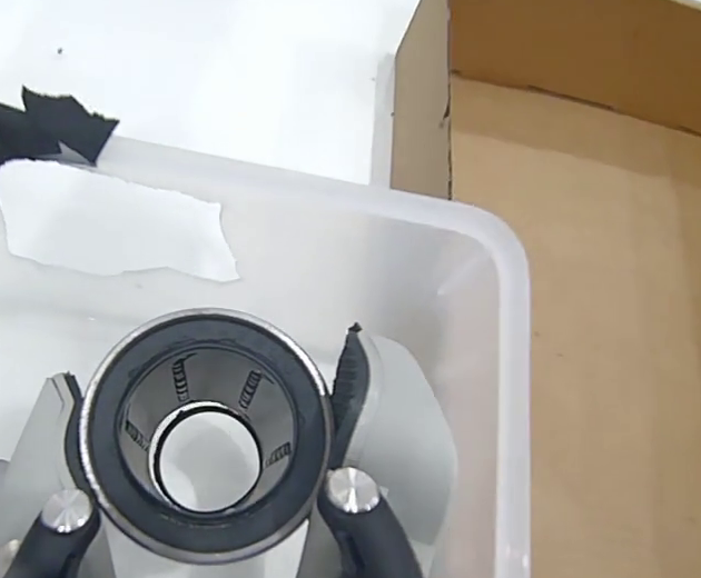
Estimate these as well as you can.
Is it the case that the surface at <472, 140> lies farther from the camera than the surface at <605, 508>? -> Yes
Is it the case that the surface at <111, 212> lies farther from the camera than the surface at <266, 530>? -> Yes
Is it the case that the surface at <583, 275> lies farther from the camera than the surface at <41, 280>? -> Yes
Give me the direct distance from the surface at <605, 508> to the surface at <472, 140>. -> 8 inches
